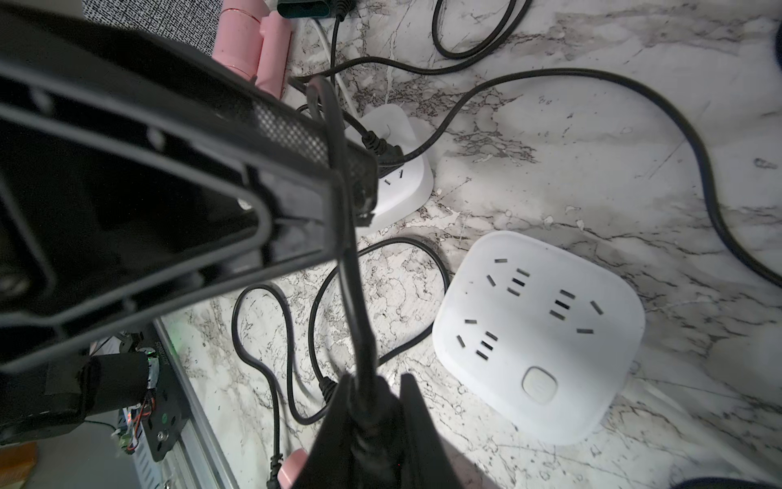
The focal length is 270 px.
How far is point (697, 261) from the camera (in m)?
0.158
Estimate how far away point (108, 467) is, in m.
0.375
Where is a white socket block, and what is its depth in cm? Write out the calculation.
Pixel: (539, 323)
Edges: (498, 411), (576, 256)
Apparent size = √((576 - 498)² + (411 - 256)²) = 174 px
Physical size ≈ 9.7 cm
Depth = focal length · physical size / apparent size = 270 · 9.7 / 174 = 15.1 cm
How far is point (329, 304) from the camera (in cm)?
27.1
